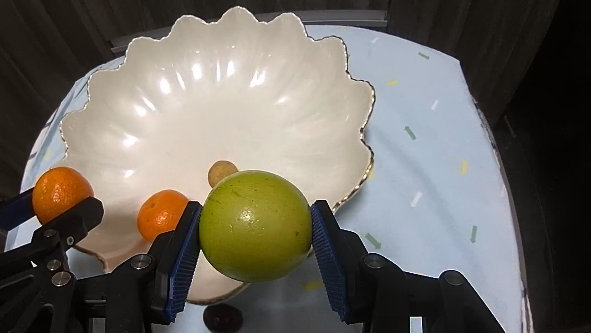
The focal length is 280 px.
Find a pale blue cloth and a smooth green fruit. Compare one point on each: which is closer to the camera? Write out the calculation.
Pale blue cloth: pixel (435, 203), depth ≈ 19.8 cm
Smooth green fruit: pixel (256, 228), depth ≈ 9.4 cm
Compare the depths: 9.4 < 19.8
Closer: smooth green fruit
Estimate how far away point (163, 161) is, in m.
0.268
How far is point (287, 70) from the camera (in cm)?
27.5
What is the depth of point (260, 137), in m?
0.266
